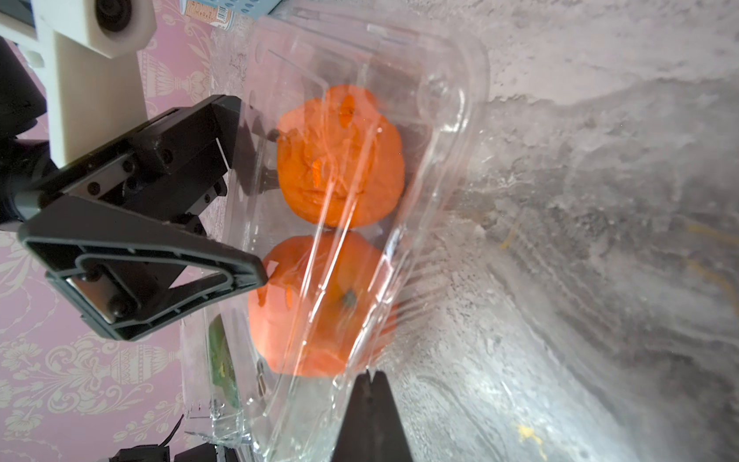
1. So how far away from us is the spot at (x=30, y=244) in this picture? [mm] A rough figure will do.
106
2. How far is the spot at (x=187, y=173) from me, looking through this camera? [mm] A rough figure will do.
189
3. Are the camera and the spot at (x=638, y=383) separated by more than 150 mm? (yes/no)
No
4. please estimate depth for the spot at (x=663, y=15)
[mm] A rough figure will do.
82
5. Quick check: how far is the spot at (x=187, y=173) from the spot at (x=362, y=5)? [mm] A rough figure will do.
153
6. Distance from the spot at (x=30, y=244) to the spot at (x=445, y=0)? [mm] A rough figure will do.
196
7. Depth comparison between the spot at (x=445, y=0) and the spot at (x=362, y=5): which is farther?
spot at (x=362, y=5)
8. the depth at the spot at (x=634, y=435)? [mm] A rough figure will do.
90
